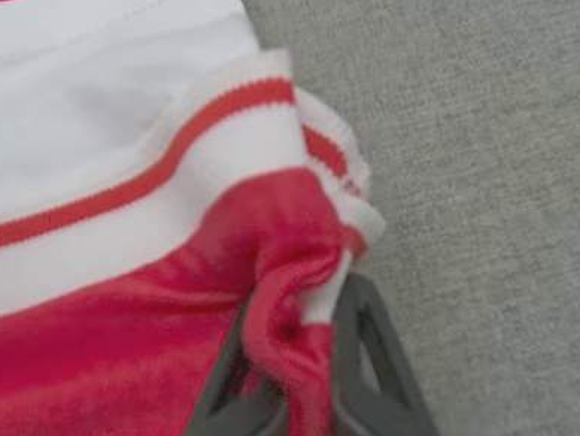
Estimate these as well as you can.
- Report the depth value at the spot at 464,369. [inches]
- 4.7 in
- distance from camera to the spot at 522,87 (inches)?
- 5.9 in
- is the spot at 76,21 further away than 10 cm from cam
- yes
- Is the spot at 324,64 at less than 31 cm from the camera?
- yes
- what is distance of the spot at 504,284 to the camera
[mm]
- 126 mm
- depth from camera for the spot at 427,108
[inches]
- 6.0 in
